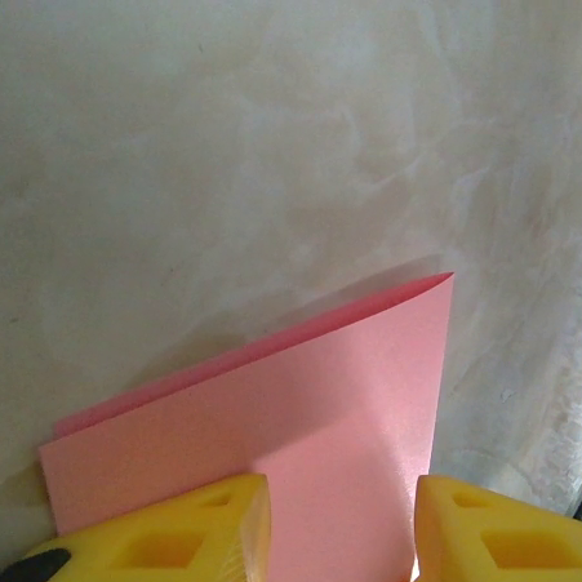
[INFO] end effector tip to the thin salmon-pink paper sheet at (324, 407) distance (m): 0.021
